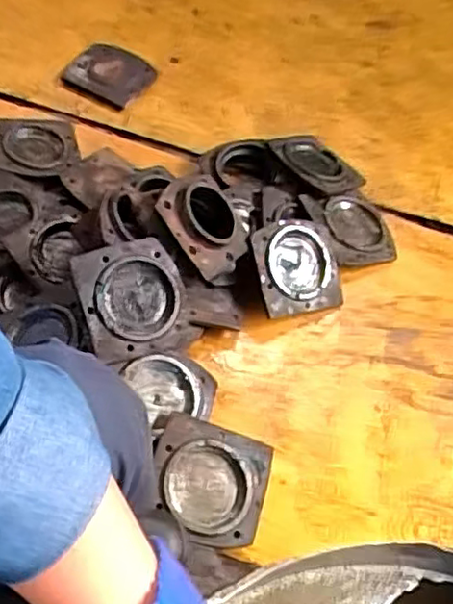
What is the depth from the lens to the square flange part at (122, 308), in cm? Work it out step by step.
Edges: (118, 243), (145, 354)
Actual size parallel to the image plane: about 16.8 cm
Size in pixels = sqrt((145 - 118)^2 + (354 - 243)^2) = 114 px
Focal length: about 650 px
Distance from the camera = focal length * actual size / size in pixels = 650 * 16.8 / 114 = 95.8 cm
